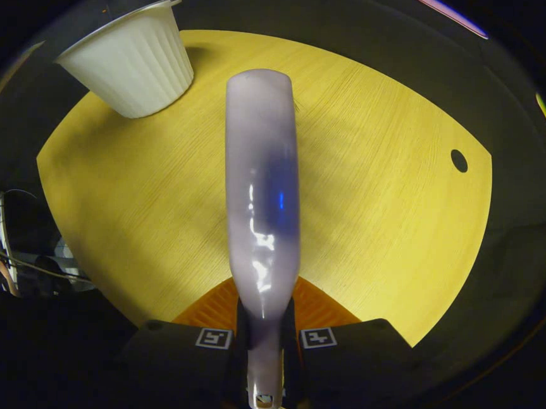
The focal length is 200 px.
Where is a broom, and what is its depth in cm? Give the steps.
Location: (261, 187)
Edge pixels: (227, 243), (299, 240)
Apparent span = sqrt((299 - 227)^2 + (243 - 240)^2) = 72 px
Real span ≈ 3.7 cm
Depth = focal length * real span / apparent span = 200 * 3.7 / 72 = 10.3 cm
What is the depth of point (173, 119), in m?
0.268
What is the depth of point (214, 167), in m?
0.246
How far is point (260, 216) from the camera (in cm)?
9.4
